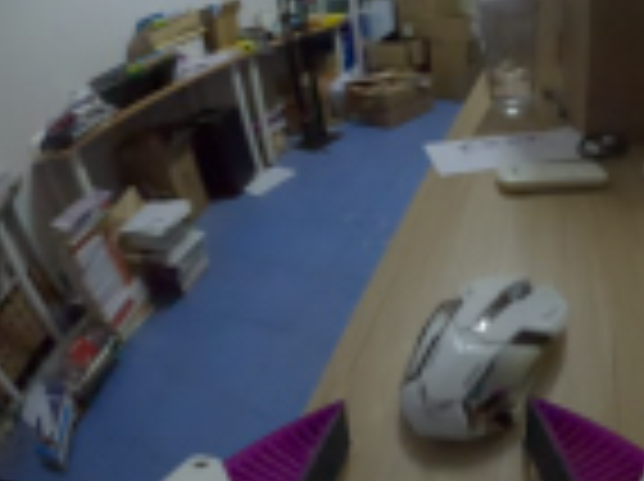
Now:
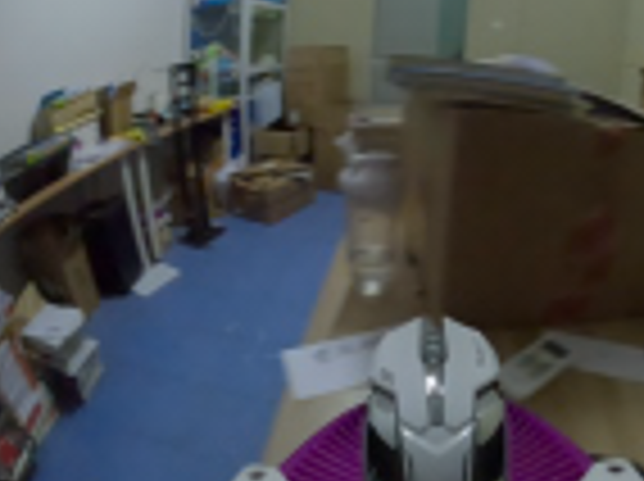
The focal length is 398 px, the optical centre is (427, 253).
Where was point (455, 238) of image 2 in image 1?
[599, 33]
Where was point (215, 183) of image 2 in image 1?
[330, 93]
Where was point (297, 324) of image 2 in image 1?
hidden
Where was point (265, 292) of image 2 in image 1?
[384, 187]
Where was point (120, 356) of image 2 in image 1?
[227, 249]
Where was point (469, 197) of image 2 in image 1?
out of view
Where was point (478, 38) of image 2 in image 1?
out of view
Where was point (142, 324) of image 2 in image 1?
[254, 220]
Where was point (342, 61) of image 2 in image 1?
out of view
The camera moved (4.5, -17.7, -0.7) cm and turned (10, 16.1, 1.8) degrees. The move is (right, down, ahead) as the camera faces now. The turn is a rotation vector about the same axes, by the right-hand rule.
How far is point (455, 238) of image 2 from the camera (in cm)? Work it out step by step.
In image 1: (599, 33)
Lens distortion: too large to triangulate
Depth ≈ 48.5 cm
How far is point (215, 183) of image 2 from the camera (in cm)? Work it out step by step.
In image 1: (330, 93)
Lens distortion: too large to triangulate
Depth ≈ 262.7 cm
